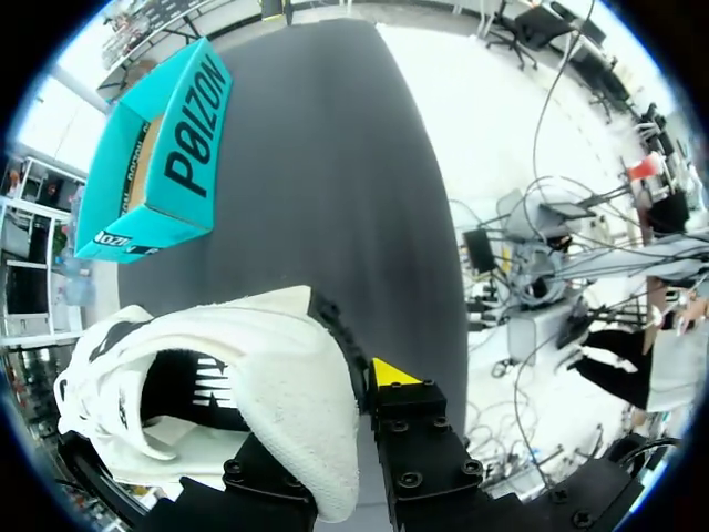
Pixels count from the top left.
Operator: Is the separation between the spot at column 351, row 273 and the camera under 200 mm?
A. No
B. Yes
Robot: A. No
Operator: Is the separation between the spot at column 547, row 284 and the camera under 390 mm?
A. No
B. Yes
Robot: A. No
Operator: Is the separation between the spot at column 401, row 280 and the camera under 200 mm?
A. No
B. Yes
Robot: A. No
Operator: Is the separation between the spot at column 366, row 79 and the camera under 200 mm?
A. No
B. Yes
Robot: A. No
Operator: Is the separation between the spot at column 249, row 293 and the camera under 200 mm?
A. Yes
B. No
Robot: B. No
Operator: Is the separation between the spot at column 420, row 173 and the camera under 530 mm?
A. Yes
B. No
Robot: A. Yes
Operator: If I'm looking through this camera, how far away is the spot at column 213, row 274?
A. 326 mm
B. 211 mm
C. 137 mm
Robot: A. 326 mm
